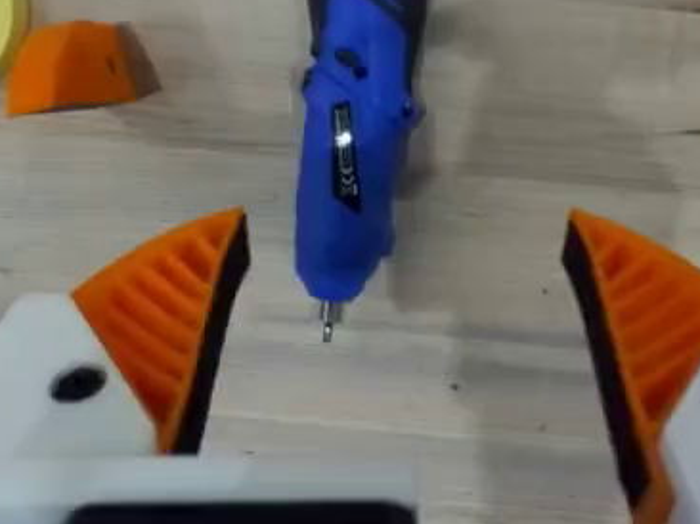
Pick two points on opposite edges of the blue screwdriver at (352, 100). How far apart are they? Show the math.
Actual size ~ 5.3 cm
Endpoints: (305, 98), (418, 104)
Size in pixels = sqrt((418 - 305)**2 + (104 - 98)**2) = 113 px
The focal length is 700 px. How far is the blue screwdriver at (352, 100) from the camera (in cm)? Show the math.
Depth = focal length * actual size / size in pixels = 700 * 5.3 / 113 = 32.8 cm
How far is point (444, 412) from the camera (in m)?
0.39
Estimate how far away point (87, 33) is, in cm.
31.7
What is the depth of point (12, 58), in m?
0.35
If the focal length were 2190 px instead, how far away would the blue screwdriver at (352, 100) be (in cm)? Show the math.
Depth = focal length * actual size / size in pixels = 2190 * 5.3 / 113 = 102.7 cm
